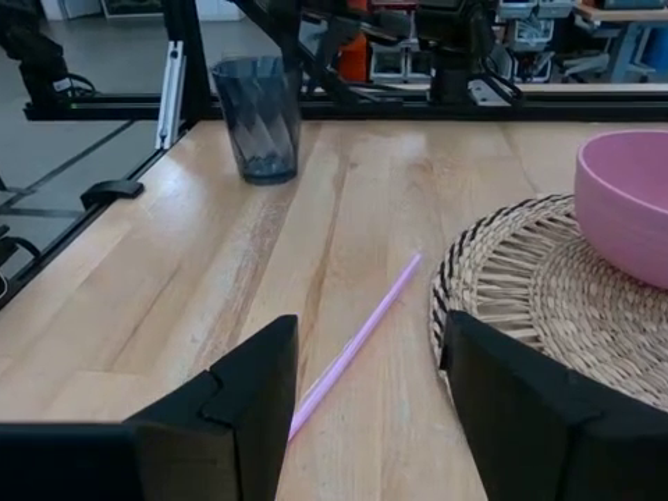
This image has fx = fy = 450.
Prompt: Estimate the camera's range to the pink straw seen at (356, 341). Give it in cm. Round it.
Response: 28

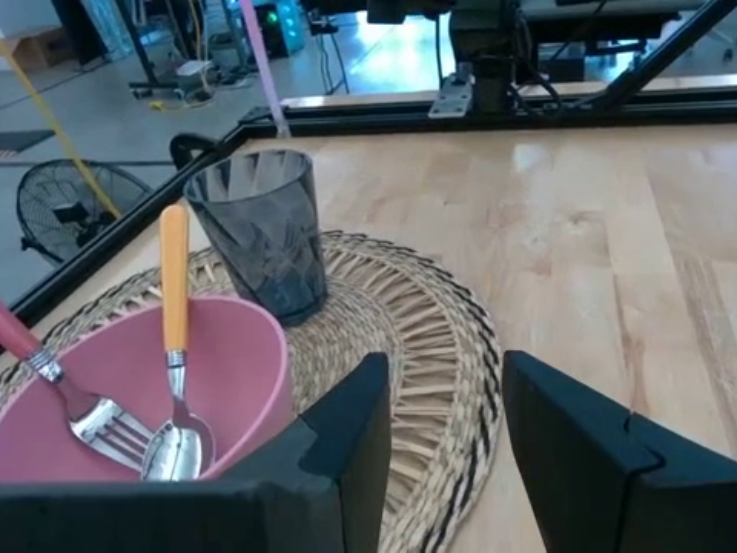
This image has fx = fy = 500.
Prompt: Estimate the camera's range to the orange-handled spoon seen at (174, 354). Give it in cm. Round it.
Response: 30

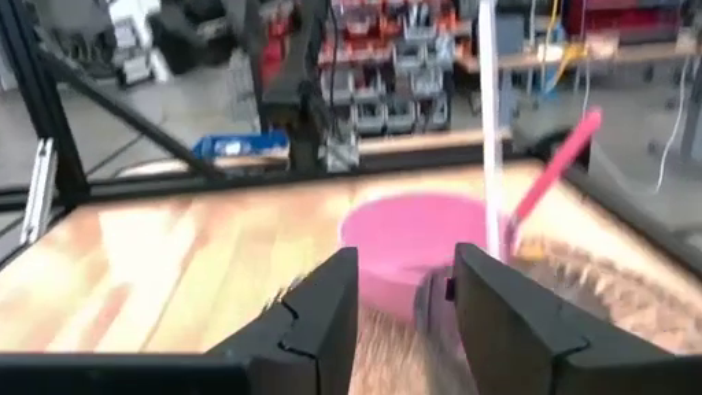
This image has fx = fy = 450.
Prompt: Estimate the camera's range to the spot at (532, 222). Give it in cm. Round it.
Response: 52

